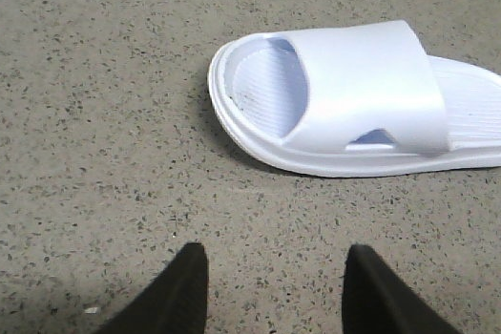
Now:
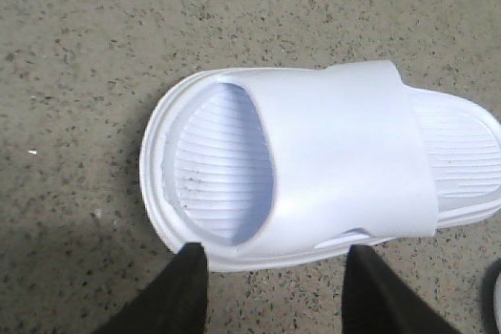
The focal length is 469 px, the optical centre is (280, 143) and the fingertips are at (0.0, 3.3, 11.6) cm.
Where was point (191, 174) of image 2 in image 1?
[246, 94]
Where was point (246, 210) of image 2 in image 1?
[289, 118]
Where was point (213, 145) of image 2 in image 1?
[261, 80]
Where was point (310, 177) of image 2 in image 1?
[336, 88]
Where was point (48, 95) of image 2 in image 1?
[142, 51]
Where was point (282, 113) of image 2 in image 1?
[315, 50]
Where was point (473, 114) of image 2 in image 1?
[490, 80]
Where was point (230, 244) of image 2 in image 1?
[277, 137]
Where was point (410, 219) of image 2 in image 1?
[426, 126]
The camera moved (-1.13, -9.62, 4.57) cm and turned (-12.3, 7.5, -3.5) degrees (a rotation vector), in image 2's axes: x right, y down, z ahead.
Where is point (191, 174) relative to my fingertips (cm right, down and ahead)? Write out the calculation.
Match in image 1: (246, 94)
Lens distortion: small
Corrected for the turn = (246, 94) rotated by (12.3, -7.5, 3.5) degrees = (186, -18)
Shift in y = -18 - 174 = -192 px
Pixels from centre = -18 - 143 = -161 px
Depth = (focal length * move down - pixels from centre * move ahead) / shift = (469 * (-9.62) - (-161) * 4.57) / (-192) = (-4511.78 - (-735.77)) / (-192) = -3776.01 / (-192) = 19.7 cm
Right of the camera = (x - centre x) * depth / focal length = (191 - 280) * 19.7 / 469 = -3.7 cm
Down from the camera = (y - centre y) * depth / focal length = (174 - 143) * 19.7 / 469 = 1.3 cm
From the fingertips = (right, down, depth) - fingertips = (-3.7, 1.3, 19.7) - (0.0, 3.3, 11.6) = (-3.7, -2.0, 8.1) cm
If I closed now, would that point be between the fingertips? no
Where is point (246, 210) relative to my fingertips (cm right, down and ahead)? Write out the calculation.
Match in image 1: (289, 118)
Lens distortion: small
Corrected for the turn = (289, 118) rotated by (12.3, -7.5, 3.5) degrees = (231, 12)
Shift in y = 12 - 210 = -198 px
Pixels from centre = 12 - 143 = -131 px
Depth = (focal length * move down - pixels from centre * move ahead) / shift = (469 * (-9.62) - (-131) * 4.57) / (-198) = (-4511.78 - (-598.67)) / (-198) = -3913.11 / (-198) = 19.8 cm
Right of the camera = (x - centre x) * depth / focal length = (246 - 280) * 19.8 / 469 = -1.4 cm
Down from the camera = (y - centre y) * depth / focal length = (210 - 143) * 19.8 / 469 = 2.8 cm
From the fingertips = (right, down, depth) - fingertips = (-1.4, 2.8, 19.8) - (0.0, 3.3, 11.6) = (-1.4, -0.5, 8.2) cm
If I closed now, would that point be between the fingertips? no
